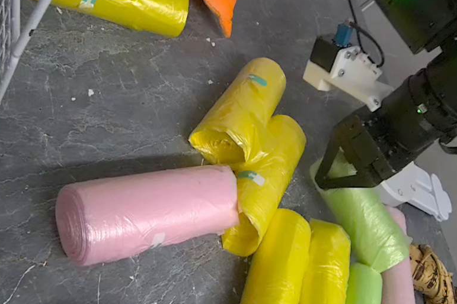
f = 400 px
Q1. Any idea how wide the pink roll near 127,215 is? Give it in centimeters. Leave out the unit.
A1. 4.7

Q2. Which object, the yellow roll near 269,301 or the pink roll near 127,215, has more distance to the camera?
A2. yellow roll

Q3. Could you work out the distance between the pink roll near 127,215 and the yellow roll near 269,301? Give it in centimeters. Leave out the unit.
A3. 13.1

